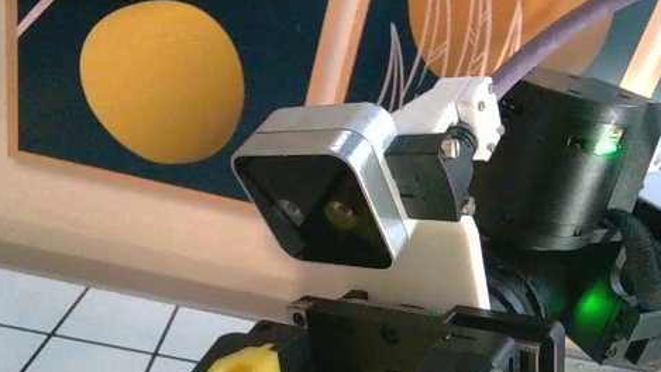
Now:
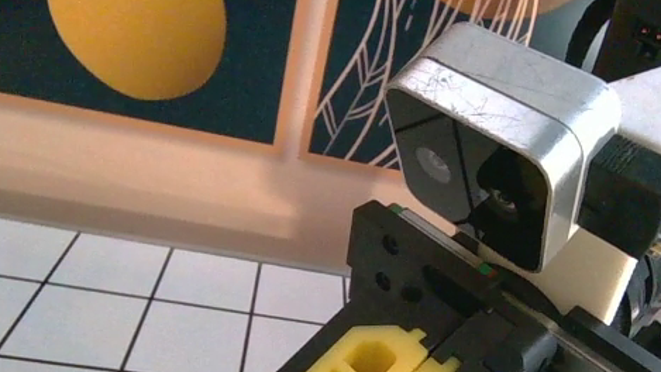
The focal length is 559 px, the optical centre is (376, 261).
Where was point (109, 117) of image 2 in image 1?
[126, 179]
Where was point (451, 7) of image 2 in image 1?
hidden
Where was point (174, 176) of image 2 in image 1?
[183, 237]
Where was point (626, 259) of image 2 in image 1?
moved
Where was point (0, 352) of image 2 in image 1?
out of view
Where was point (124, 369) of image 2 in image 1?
out of view
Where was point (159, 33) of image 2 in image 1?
[181, 103]
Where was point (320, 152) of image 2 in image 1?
hidden
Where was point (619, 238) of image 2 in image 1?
moved
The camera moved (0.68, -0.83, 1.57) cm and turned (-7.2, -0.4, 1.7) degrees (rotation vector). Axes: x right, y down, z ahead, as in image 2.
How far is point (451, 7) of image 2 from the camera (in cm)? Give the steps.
In image 1: hidden, so can't triangulate
Depth by eye ≈ 59.8 cm
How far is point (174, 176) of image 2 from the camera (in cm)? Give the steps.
In image 1: (183, 237)
Lens distortion: small
Corrected for the turn = (183, 237) rotated by (7.2, 0.4, -1.7) degrees = (183, 172)
Shift in x = 183 - 174 = 9 px, too small to triangulate
Depth by eye ≈ 67.8 cm
